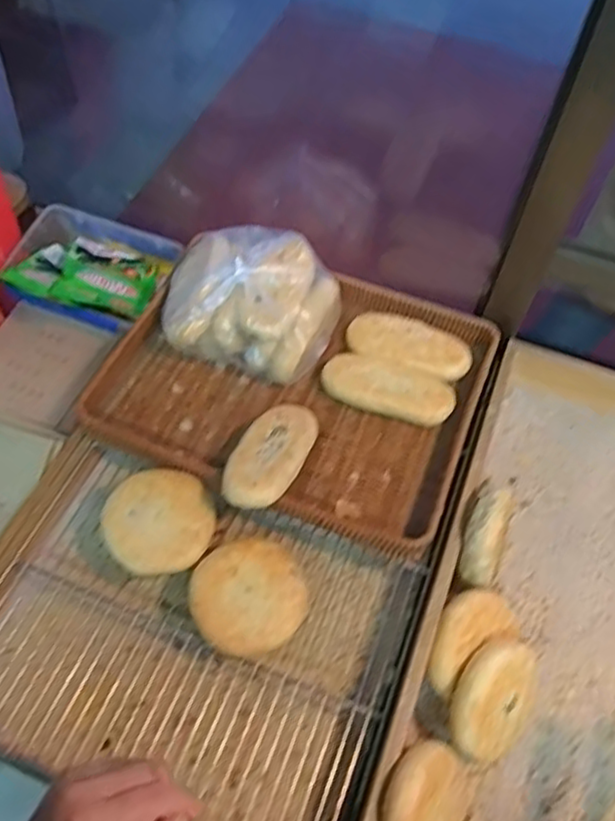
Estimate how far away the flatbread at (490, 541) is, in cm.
65.7
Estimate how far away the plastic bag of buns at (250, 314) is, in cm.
78.7
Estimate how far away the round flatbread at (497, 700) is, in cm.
61.3
